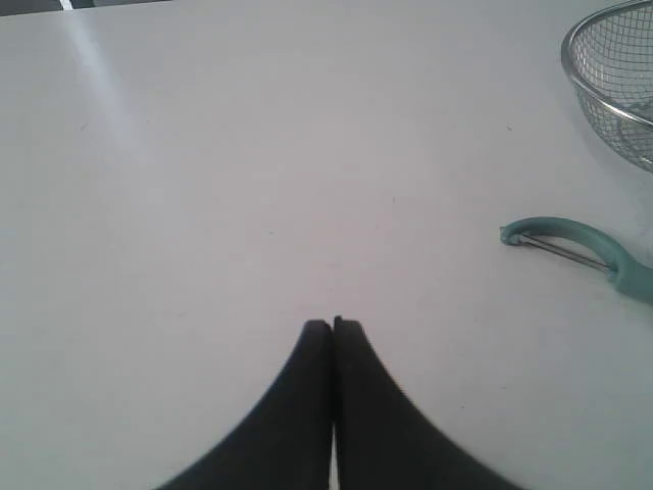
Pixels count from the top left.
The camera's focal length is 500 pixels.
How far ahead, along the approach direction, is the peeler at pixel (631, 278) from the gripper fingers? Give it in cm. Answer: 15 centimeters.
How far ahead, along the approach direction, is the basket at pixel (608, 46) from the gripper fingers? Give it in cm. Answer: 32 centimeters.
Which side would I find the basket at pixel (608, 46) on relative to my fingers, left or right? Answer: Right.
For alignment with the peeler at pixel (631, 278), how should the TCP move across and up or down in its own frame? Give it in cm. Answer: Right by 17 centimeters / down by 6 centimeters.
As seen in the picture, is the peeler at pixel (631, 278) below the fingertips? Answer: No.
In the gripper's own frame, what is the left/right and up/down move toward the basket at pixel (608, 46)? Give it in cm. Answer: Right by 22 centimeters / up by 6 centimeters.
